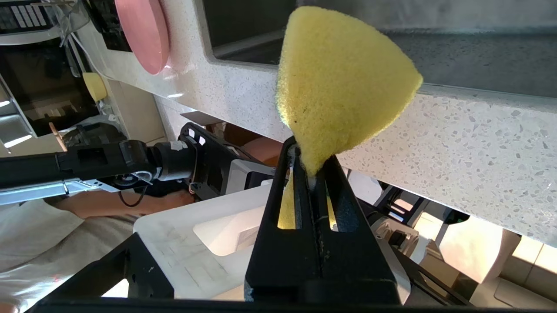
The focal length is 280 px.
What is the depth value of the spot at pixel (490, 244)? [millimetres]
870
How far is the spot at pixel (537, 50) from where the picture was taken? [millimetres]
265
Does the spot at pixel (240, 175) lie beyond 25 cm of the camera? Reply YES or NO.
YES
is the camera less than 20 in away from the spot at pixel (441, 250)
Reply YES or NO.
NO
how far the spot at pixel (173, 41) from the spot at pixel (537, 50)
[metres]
0.512
